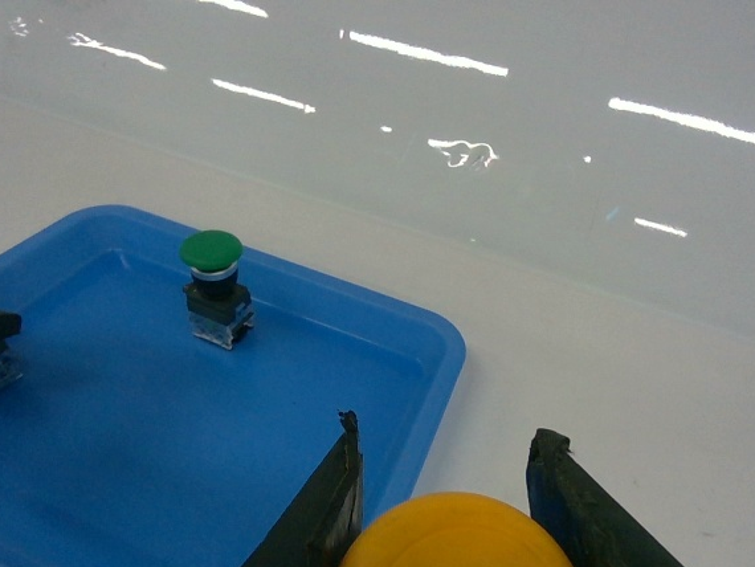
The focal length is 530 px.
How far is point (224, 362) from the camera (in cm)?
36.0
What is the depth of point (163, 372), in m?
0.35
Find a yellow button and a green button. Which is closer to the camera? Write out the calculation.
Yellow button: at (456, 563), depth ≈ 6.8 cm
Green button: at (211, 251), depth ≈ 32.5 cm
Depths: 6.8 < 32.5
Closer: yellow button
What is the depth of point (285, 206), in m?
0.52
